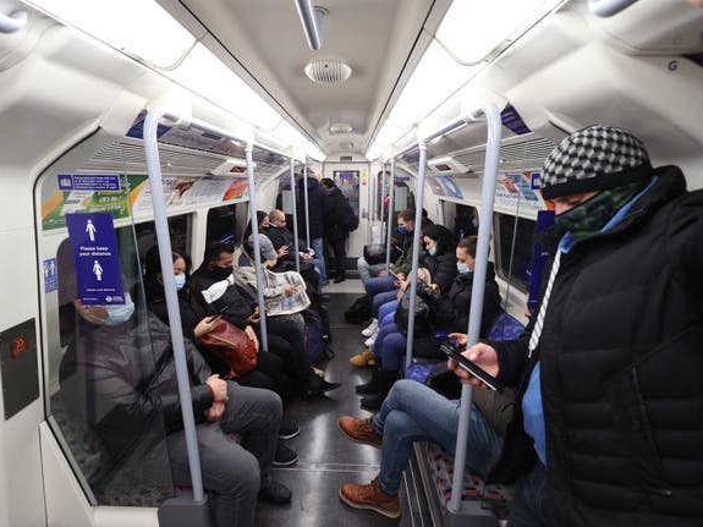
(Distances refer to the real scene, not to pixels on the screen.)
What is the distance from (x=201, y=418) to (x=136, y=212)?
2099 mm

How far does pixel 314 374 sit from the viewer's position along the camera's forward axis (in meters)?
4.19

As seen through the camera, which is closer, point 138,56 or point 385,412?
point 138,56

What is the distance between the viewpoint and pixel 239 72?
2764 millimetres

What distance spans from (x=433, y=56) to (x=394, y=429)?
229 cm

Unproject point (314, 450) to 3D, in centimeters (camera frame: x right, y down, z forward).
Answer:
(-31, 159, 336)

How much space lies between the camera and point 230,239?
6.23 metres

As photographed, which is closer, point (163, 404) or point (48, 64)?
point (48, 64)

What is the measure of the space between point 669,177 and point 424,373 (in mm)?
2475

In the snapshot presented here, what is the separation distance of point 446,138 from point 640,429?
336 centimetres

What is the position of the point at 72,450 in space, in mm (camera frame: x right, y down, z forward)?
(-1459, 979, 2031)

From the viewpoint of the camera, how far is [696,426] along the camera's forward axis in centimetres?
98

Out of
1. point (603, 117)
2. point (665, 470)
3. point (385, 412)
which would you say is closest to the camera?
point (665, 470)

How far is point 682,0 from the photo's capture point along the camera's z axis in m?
1.11

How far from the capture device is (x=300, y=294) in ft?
14.5

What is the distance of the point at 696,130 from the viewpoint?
149 cm

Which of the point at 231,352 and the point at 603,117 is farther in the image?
the point at 231,352

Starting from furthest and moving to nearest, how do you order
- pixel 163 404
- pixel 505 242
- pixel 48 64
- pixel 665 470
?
pixel 505 242 → pixel 163 404 → pixel 48 64 → pixel 665 470

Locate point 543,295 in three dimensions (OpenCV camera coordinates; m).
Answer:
(0.77, 0.13, 1.62)

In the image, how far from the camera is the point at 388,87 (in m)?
3.48

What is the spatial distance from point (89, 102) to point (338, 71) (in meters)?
1.97

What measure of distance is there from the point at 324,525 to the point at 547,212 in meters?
2.40

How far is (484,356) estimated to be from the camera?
169 centimetres
